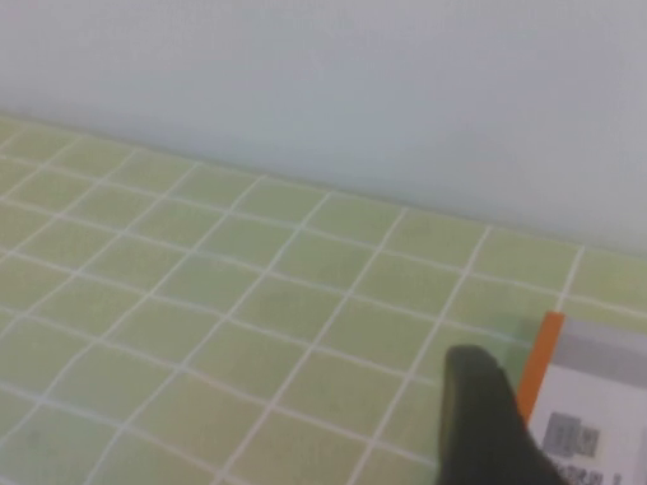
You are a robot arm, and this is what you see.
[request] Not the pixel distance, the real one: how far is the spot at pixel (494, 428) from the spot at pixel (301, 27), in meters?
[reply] 0.358
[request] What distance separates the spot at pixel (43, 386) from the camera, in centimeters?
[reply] 34.6
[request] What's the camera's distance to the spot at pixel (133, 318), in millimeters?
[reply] 378
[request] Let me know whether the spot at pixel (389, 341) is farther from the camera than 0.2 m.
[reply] yep
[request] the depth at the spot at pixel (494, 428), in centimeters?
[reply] 8.6
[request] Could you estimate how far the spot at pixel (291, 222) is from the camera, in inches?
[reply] 17.1
